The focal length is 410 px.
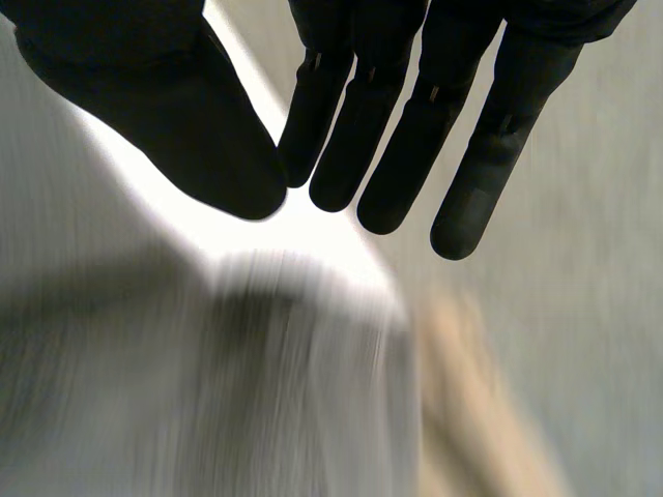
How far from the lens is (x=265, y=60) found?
2.133 feet

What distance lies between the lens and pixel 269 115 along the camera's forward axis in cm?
59.9
